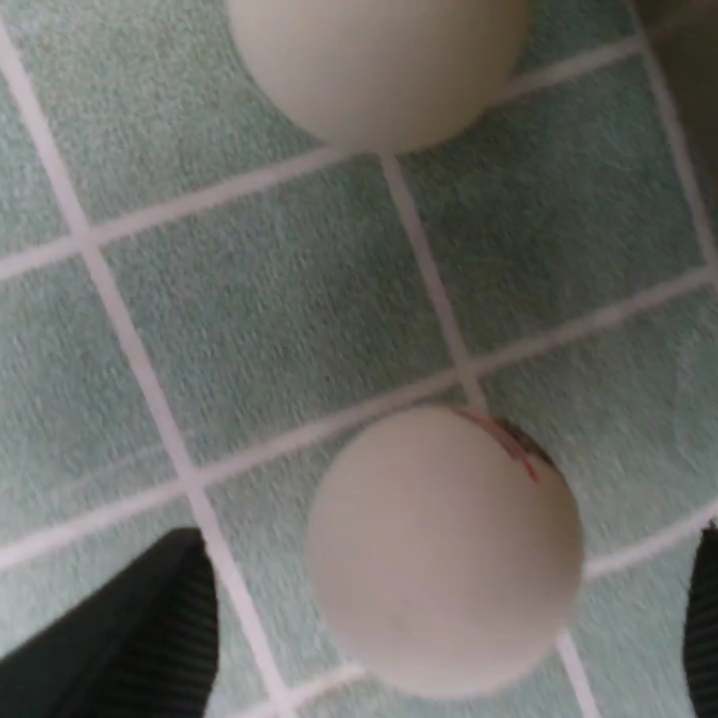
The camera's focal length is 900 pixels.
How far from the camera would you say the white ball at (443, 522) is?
11.5 centimeters
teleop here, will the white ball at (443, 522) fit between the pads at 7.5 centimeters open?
yes
